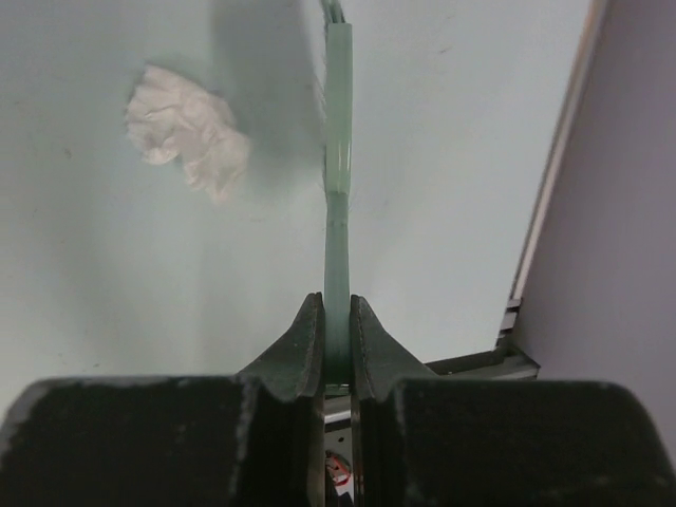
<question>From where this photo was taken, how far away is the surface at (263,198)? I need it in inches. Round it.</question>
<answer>I'd estimate 12 inches.</answer>
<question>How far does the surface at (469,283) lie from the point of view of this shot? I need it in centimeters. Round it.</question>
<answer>About 41 centimeters.</answer>
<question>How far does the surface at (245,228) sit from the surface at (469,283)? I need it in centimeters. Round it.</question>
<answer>About 23 centimeters, straight-line.</answer>
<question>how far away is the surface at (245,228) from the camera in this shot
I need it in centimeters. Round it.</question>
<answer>30 centimeters or so.</answer>
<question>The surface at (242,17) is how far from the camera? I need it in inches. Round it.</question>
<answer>I'd estimate 10 inches.</answer>
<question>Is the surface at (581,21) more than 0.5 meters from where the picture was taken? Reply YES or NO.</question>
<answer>NO</answer>
